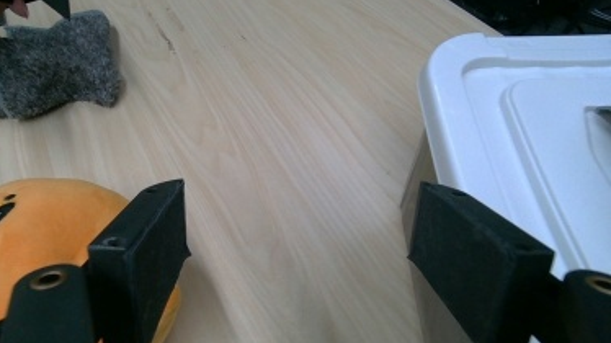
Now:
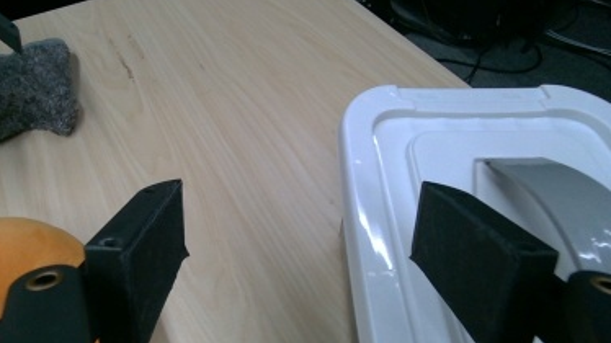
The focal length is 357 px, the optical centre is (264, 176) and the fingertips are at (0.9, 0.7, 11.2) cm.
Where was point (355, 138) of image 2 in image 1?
[443, 86]
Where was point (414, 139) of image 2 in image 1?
[510, 88]
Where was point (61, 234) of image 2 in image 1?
[117, 197]
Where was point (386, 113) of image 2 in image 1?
[475, 61]
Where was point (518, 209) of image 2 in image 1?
out of view
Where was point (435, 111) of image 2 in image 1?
[529, 60]
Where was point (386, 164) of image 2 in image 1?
[480, 115]
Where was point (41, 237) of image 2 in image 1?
[100, 198]
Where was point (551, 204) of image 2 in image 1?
out of view
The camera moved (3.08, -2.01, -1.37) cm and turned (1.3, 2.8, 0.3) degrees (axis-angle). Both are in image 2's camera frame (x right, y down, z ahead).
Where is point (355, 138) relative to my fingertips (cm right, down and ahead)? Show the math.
Same point in image 1: (443, 86)
Lens distortion: small
Corrected for the turn = (443, 86) rotated by (-1.3, -2.8, -0.3) degrees = (420, 96)
Parallax in x = 420 - 355 = 65 px
Pixels from centre = 420 - 264 = 156 px
Depth = (focal length * move right - pixels from centre * move ahead) / parallax = (357 * 3.08 - 156 * (-1.37)) / 65 = (1099.56 - (-213.72)) / 65 = 1313.28 / 65 = 20.2 cm
Right of the camera = (x - centre x) * depth / focal length = (355 - 264) * 20.2 / 357 = 5.1 cm
Down from the camera = (y - centre y) * depth / focal length = (138 - 176) * 20.2 / 357 = -2.2 cm
Offset = (right, down, depth) - fingertips = (5.1, -2.2, 20.2) - (0.9, 0.7, 11.2) = (4.2, -2.9, 9.0) cm
Between the fingers? no
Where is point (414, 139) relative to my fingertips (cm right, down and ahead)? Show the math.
Same point in image 1: (510, 88)
Lens distortion: small
Corrected for the turn = (510, 88) rotated by (-1.3, -2.8, -0.3) degrees = (483, 98)
Parallax in x = 483 - 414 = 69 px
Pixels from centre = 483 - 264 = 219 px
Depth = (focal length * move right - pixels from centre * move ahead) / parallax = (357 * 3.08 - 219 * (-1.37)) / 69 = (1099.56 - (-300.03)) / 69 = 1399.59 / 69 = 20.3 cm
Right of the camera = (x - centre x) * depth / focal length = (414 - 264) * 20.3 / 357 = 8.5 cm
Down from the camera = (y - centre y) * depth / focal length = (139 - 176) * 20.3 / 357 = -2.1 cm
Offset = (right, down, depth) - fingertips = (8.5, -2.1, 20.3) - (0.9, 0.7, 11.2) = (7.6, -2.8, 9.1) cm
Between the fingers? no
